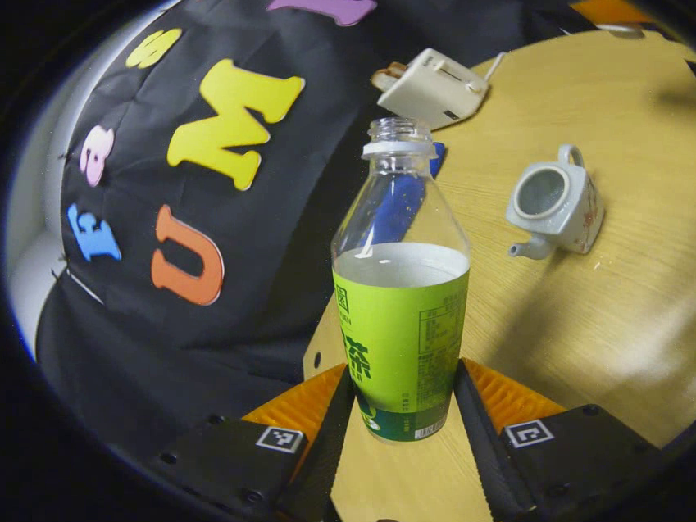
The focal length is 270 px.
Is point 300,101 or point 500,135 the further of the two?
point 300,101

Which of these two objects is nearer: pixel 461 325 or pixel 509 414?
pixel 509 414

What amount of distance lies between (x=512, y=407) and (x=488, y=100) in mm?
539

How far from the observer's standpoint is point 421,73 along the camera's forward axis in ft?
1.009

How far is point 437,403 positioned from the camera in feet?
0.358

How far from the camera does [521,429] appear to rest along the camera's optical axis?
2.17 inches

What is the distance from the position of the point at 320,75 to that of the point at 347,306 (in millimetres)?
633

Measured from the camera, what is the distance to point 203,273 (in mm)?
695

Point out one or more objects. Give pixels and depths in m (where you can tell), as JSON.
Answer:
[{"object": "clear water bottle", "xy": [399, 285]}, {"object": "toaster", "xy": [432, 88], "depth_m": 0.325}, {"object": "white teapot", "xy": [555, 202]}]

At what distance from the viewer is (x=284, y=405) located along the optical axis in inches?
3.82

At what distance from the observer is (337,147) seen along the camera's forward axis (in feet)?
1.823

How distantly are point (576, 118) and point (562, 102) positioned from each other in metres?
0.055

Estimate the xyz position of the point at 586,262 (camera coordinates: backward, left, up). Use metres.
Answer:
(-0.136, -0.176, -0.002)

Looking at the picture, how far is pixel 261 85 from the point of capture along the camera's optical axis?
471 millimetres

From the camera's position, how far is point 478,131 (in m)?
0.345

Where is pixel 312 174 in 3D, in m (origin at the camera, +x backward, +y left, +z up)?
(-0.580, 0.089, 0.225)

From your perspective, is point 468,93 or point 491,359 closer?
point 491,359

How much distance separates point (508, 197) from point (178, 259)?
83.1 centimetres
